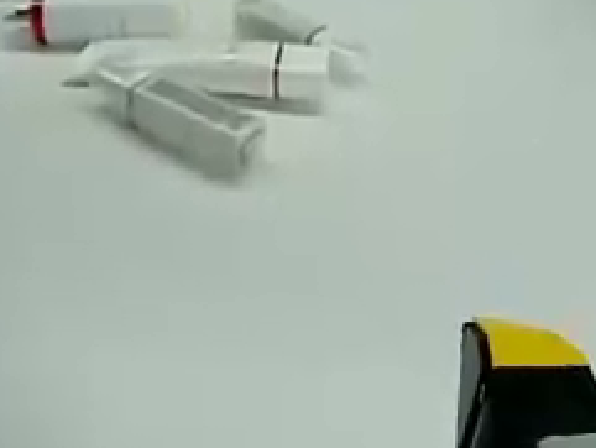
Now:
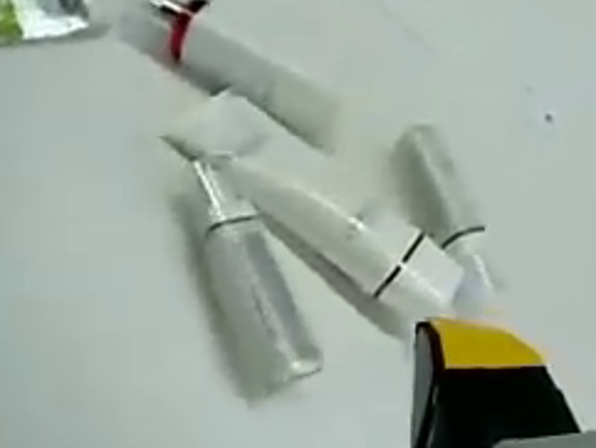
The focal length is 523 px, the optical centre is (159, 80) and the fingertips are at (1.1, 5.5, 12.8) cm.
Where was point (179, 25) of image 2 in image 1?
[35, 17]
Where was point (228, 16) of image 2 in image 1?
out of view
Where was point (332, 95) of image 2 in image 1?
[172, 5]
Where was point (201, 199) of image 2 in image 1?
[110, 95]
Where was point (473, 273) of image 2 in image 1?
[334, 52]
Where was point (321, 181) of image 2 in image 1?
[190, 49]
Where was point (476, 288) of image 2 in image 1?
[341, 59]
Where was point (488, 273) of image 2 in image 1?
[345, 48]
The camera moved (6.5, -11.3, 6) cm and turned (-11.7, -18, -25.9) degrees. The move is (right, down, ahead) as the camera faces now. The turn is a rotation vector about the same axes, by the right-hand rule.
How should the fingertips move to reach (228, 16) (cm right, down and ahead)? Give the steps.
In image 1: out of view, so can't triangulate
Depth ≈ 35.5 cm
Right of the camera = (x − centre x) × depth / focal length = (228 − 159) × 35.5 / 523 = 4.7 cm
Down from the camera = (y − centre y) × depth / focal length = (16 − 80) × 35.5 / 523 = -4.3 cm
Offset = (right, down, depth) − fingertips = (4.7, -4.3, 35.5) − (1.1, 5.5, 12.8) = (3.6, -9.8, 22.7) cm
If I closed now, would that point be between the fingertips? no
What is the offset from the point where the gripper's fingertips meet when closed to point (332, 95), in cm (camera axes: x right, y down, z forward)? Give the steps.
In image 1: (172, 5)
Lens distortion: small
Without the rotation = (172, 5) rotated by (11.7, 18, 25.9) degrees = (406, -61)
Shift in y = -61 − 95 = -156 px
Pixels from centre = -61 − 80 = -141 px
Depth = (focal length × move down − pixels from centre × move ahead) / shift = (523 × (-11.3) − (-141) × 6) / (-156) = (-5909.9 − (-846)) / (-156) = -5063.9 / (-156) = 32.5 cm
Right of the camera ≈ 11.1 cm
Down from the camera ≈ 1.0 cm
Offset = (right, down, depth) − fingertips = (11.1, 1.0, 32.5) − (1.1, 5.5, 12.8) = (10.0, -4.5, 19.7) cm
If I closed now, would that point be between the fingertips? no
